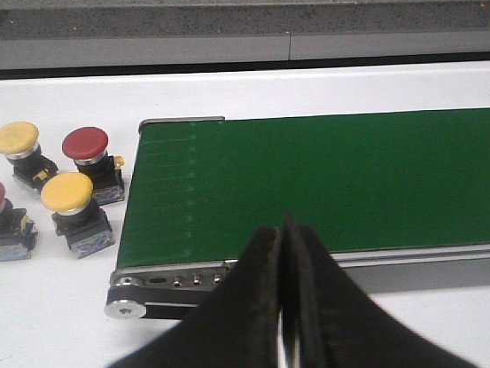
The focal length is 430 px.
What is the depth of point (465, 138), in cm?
40.0
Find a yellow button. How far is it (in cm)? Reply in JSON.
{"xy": [66, 191], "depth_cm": 34.4}
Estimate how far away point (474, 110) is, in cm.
42.6
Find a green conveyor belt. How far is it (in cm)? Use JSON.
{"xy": [469, 176], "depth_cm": 37.0}
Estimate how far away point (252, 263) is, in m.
0.094
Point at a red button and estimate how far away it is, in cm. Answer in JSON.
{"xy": [84, 143], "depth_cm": 38.0}
